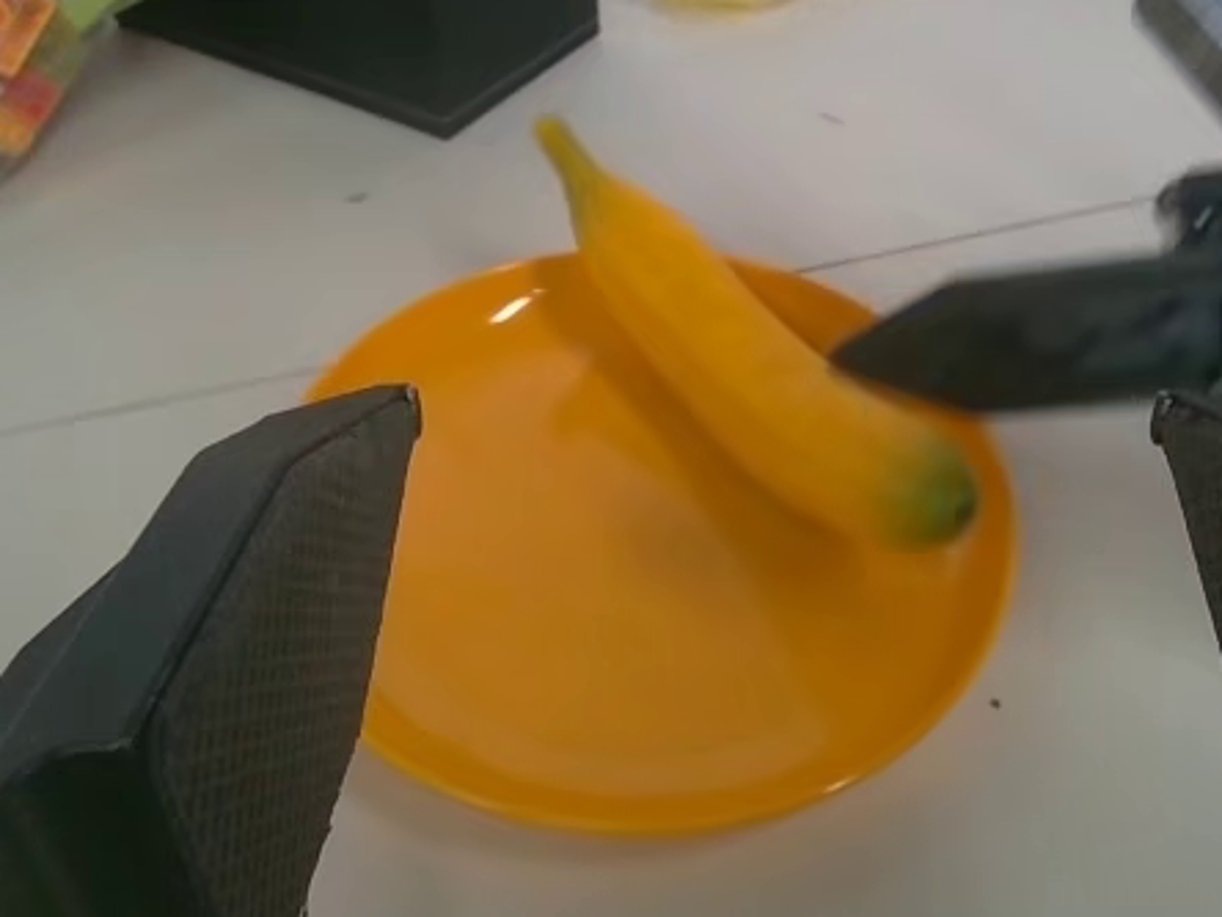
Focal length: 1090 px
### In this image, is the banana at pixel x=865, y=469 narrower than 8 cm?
Yes

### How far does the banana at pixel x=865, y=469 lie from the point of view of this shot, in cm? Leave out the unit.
25.4

